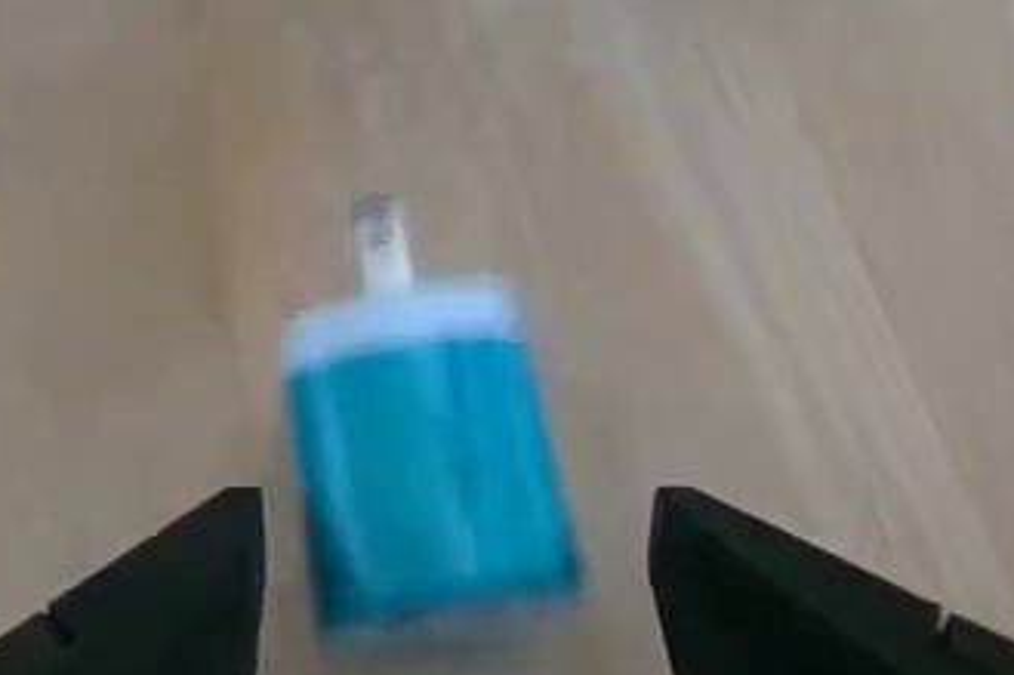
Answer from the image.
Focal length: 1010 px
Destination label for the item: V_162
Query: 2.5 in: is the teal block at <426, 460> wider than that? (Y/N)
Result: N.
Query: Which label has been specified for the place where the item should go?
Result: The specified destination label is V_162.
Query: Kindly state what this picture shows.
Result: The picture shows a teal, box-like object with a whitish top on a light brown, wood-like surface, with two dark gripper fingers at the lower corners.
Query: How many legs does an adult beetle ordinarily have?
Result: An adult beetle ordinarily has six legs.
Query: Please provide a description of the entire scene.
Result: A teal, box-like object with a whitish top edge and a narrow pale piece protruding from it rests on a light brown surface that resembles wood. Two dark gripper fingers extend into view from the lower left and lower right corners. No other separate objects are clearly visible.
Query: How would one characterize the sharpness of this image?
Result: Blurry and lacking fine detail.
